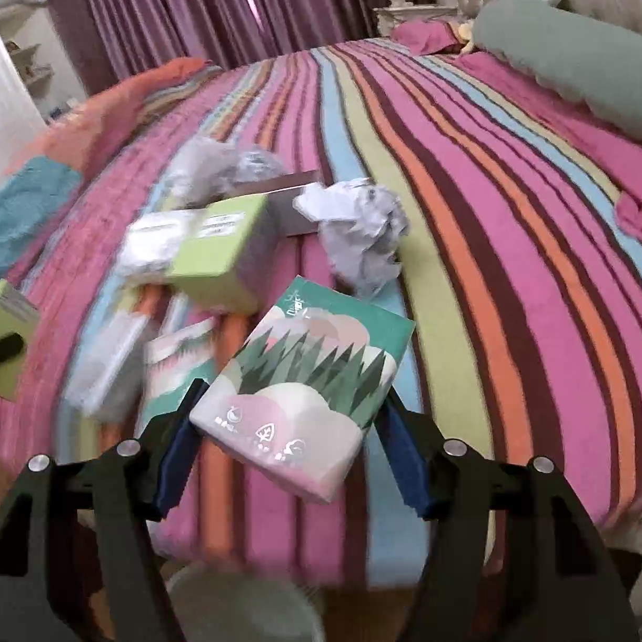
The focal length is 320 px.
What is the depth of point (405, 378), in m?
0.175
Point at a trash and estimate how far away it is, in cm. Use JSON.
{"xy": [360, 218], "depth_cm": 18.7}
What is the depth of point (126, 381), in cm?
20.7
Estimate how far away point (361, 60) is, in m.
0.721
